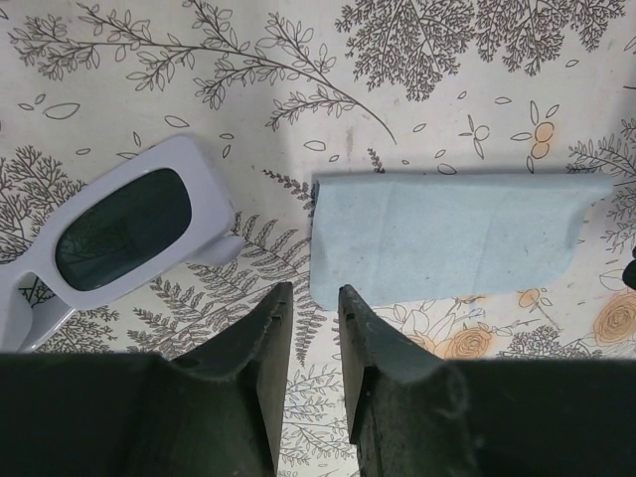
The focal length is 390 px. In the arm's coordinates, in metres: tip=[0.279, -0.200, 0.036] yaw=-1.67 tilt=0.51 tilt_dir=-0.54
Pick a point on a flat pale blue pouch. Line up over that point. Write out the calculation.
Flat pale blue pouch: pixel (447, 239)
Where the gripper would land: (301, 263)
Error right in the picture ≈ 0.071 m
Error up in the picture ≈ 0.006 m
Picture right, in the arm's axes = (cos(yaw), sin(yaw)) = (cos(-1.67), sin(-1.67)) = (-0.099, -0.995)
Picture up, in the arm's axes = (-sin(yaw), cos(yaw)) = (0.995, -0.099)
Move = error right × picture right + error up × picture up = 0.071 × (-0.099, -0.995) + 0.006 × (0.995, -0.099) = (-0.001, -0.071) m
Target = tip + move = (0.279, -0.200) + (-0.001, -0.071) = (0.278, -0.271) m
Distance to move = √((-0.001)² + (-0.071)²) = 0.071 m
Lined up before moving (within 0.02 m)? 0.071 ≥ 0.02, so no
